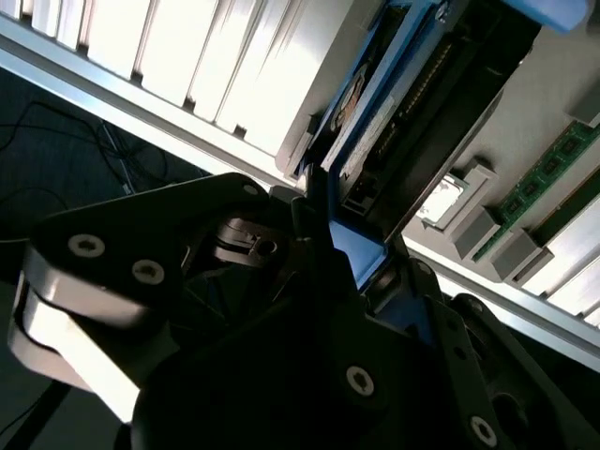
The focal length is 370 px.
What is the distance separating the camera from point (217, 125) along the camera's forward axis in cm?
26.7

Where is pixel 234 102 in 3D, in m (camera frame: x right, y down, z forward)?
(-0.044, -0.084, 0.256)

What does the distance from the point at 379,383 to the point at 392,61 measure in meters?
0.106

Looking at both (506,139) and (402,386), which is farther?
(506,139)

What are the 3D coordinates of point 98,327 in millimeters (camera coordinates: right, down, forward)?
(-36, 19, 67)

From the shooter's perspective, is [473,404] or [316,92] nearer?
[473,404]

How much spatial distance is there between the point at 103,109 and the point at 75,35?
49mm

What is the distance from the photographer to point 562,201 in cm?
25.6

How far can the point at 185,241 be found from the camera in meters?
0.091

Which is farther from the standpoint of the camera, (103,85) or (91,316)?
(103,85)

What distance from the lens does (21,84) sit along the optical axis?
1112 mm

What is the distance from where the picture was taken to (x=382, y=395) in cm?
6.4

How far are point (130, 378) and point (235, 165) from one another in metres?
0.231

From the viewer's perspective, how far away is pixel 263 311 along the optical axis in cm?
8.1

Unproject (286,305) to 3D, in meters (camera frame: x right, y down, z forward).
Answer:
(-0.003, 0.019, 0.085)

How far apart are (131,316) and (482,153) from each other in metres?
0.244

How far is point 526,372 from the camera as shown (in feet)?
0.313

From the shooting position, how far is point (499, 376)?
9.9 cm

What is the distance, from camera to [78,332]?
6.5cm

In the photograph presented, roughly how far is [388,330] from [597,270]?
0.949 feet

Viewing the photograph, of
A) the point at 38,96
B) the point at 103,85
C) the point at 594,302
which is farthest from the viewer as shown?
the point at 38,96

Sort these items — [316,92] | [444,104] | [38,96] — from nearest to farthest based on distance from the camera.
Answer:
1. [444,104]
2. [316,92]
3. [38,96]
